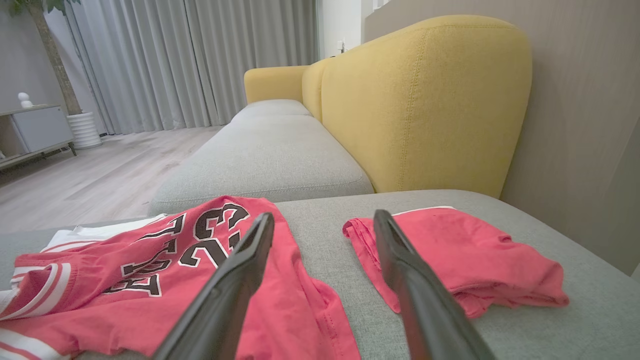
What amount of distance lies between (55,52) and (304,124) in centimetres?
298.6

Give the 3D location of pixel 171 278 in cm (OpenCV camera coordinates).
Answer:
(-15.0, 8.0, 24.6)

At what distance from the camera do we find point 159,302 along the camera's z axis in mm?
220

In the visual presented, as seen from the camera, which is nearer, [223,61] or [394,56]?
[394,56]

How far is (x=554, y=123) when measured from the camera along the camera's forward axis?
0.496 m

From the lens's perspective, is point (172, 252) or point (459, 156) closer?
point (172, 252)

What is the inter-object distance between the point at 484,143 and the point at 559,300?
0.425 metres

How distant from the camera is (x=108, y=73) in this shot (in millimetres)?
2988

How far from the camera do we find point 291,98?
2.638 m

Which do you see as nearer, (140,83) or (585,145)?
(585,145)

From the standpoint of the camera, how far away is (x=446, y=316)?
0.062 m

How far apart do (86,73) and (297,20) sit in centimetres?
273.4

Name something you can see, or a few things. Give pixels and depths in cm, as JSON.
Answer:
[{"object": "yellow backrest", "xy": [425, 100], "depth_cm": 49.4}, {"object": "red cloth", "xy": [459, 255], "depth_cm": 22.0}, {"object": "garment", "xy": [165, 269], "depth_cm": 25.7}]

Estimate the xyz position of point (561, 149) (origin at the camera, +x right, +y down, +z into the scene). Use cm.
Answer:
(49.7, -10.4, 48.8)

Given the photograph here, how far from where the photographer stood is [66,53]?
2.664m

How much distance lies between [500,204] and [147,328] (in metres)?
0.526

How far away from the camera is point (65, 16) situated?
104.88 inches

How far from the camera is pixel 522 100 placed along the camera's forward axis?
0.511 metres
